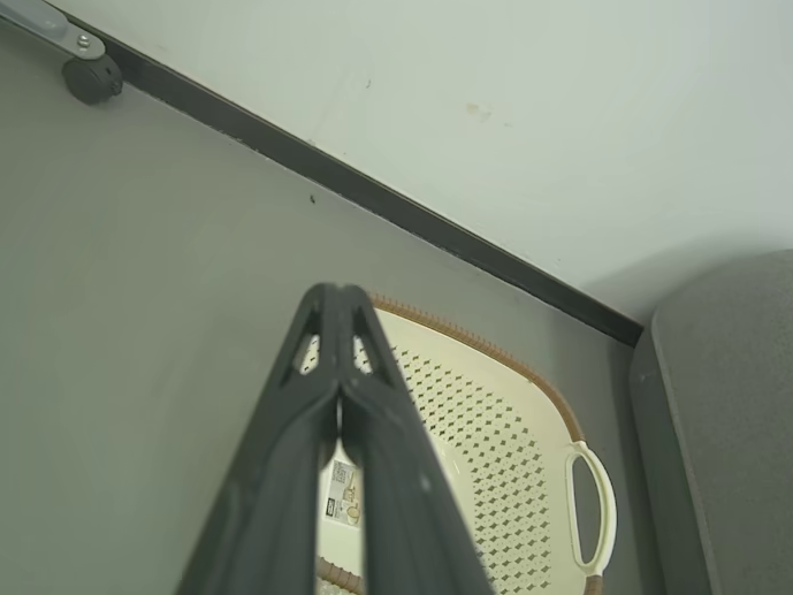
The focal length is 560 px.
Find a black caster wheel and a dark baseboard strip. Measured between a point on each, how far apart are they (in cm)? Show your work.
Black caster wheel: at (91, 75), depth ≈ 65.4 cm
Dark baseboard strip: at (152, 77), depth ≈ 72.0 cm
Difference in the image plane ≈ 5.6 cm
Depth difference = 72.0 − 65.4 = 6.6 cm
Total distance = √(difference in the image plane² + depth difference²) = √(5.6² + 6.6²) = 8.7 cm
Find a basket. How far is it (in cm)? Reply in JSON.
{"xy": [500, 422], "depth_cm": 58.6}
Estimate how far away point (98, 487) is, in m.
0.460
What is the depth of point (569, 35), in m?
0.589
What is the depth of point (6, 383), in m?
0.471
